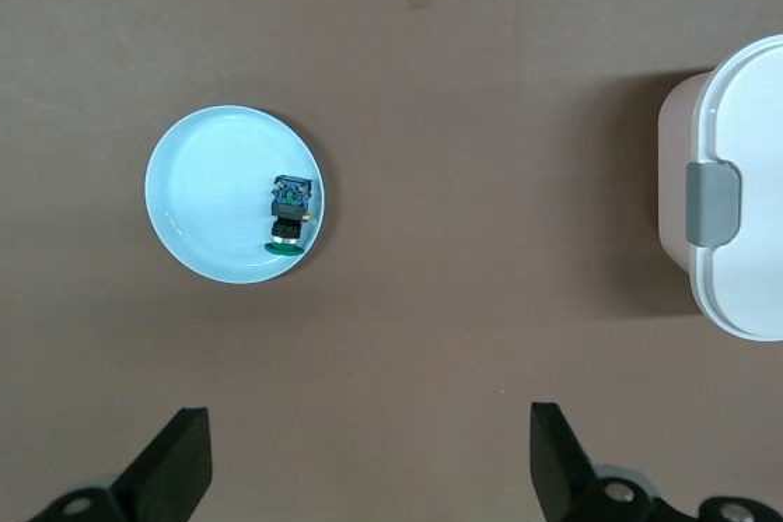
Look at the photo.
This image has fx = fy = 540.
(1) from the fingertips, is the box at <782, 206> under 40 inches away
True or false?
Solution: True
